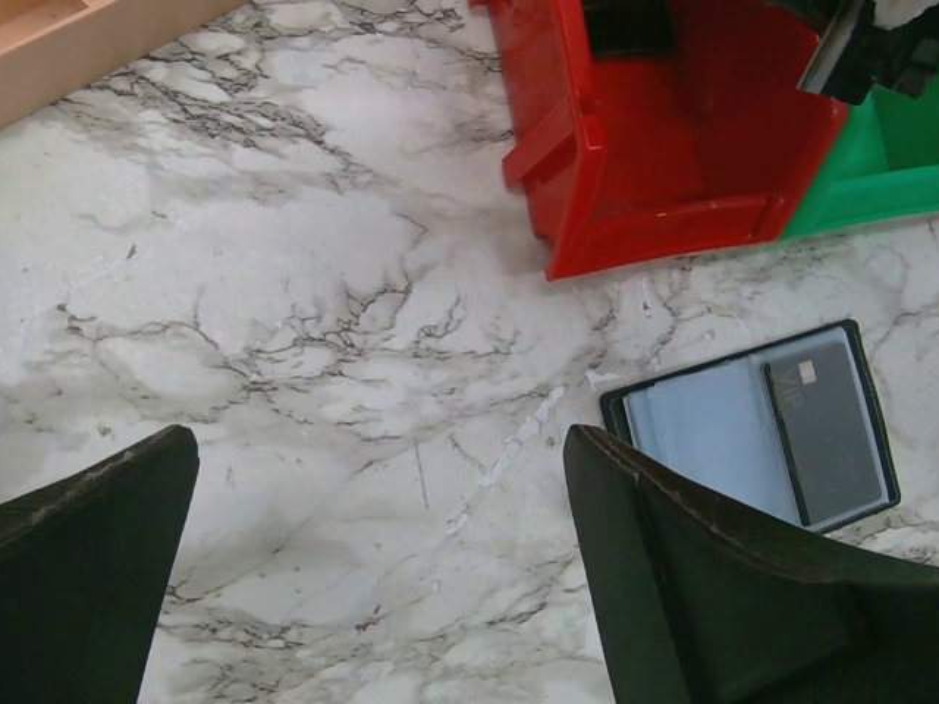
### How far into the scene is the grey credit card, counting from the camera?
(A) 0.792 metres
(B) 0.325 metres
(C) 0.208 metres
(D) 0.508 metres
B

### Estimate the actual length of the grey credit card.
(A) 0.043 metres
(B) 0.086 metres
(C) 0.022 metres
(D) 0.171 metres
B

